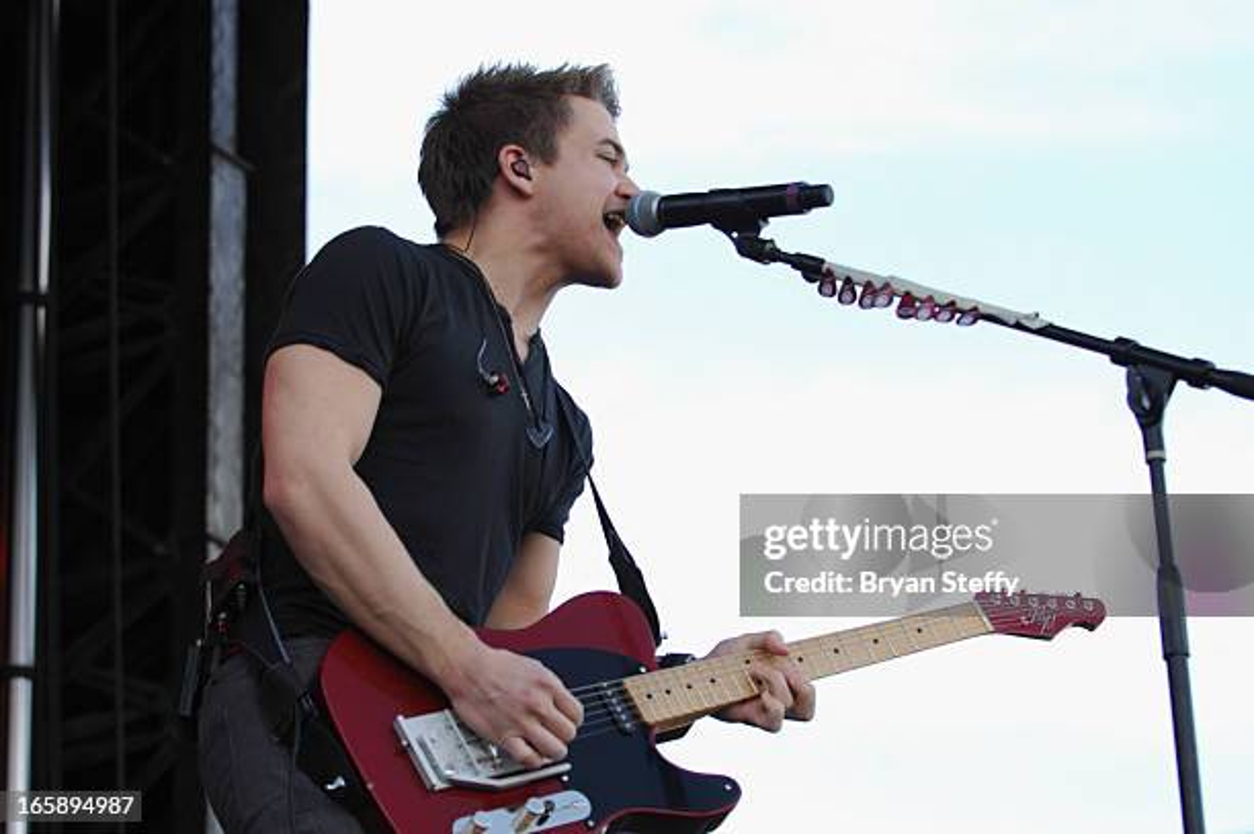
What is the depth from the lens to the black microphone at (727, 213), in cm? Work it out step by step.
Edge pixels: (621, 216), (832, 203)
Actual span parallel to the image plane ≈ 33.7 cm
Apparent span = √((832 − 621)² + (216 − 203)²) = 211 px
Focal length ≈ 3540 px
Depth = focal length × actual span / apparent span = 3540 × 33.7 / 211 = 565.4 cm
